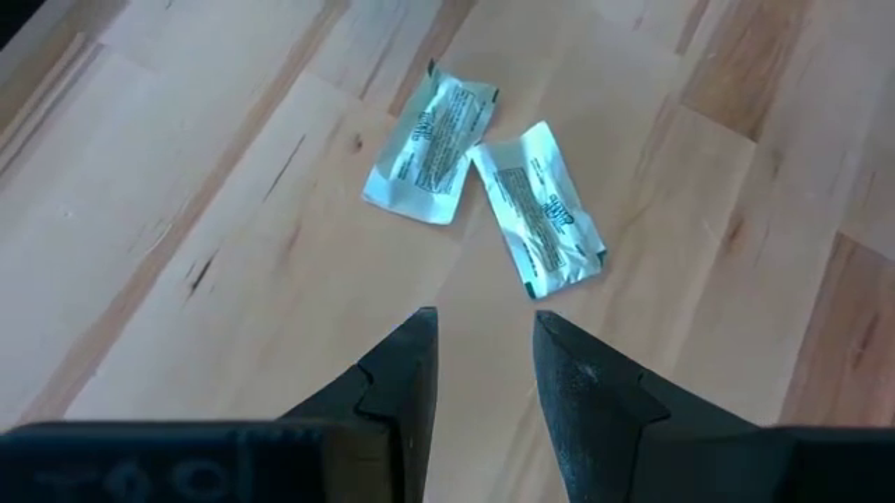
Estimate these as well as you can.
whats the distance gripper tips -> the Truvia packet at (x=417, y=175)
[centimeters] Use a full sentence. The distance separating the Truvia packet at (x=417, y=175) from the fingertips is 8.4 centimeters.
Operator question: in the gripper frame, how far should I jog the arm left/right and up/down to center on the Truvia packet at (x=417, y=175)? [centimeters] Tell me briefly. Shift 2.3 centimeters left and 2.5 centimeters up.
